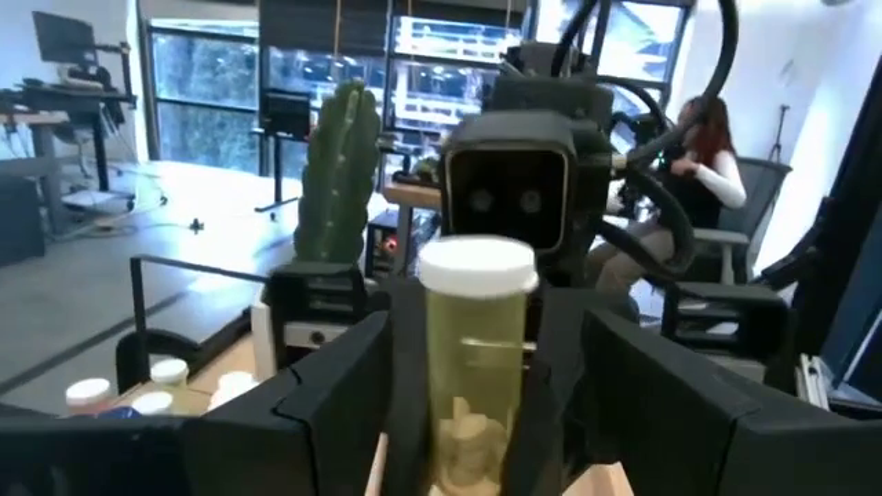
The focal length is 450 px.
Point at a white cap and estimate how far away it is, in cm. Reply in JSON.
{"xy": [478, 267], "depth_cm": 9.3}
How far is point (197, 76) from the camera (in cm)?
454.3
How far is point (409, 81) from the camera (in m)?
4.550
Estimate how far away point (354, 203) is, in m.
0.450
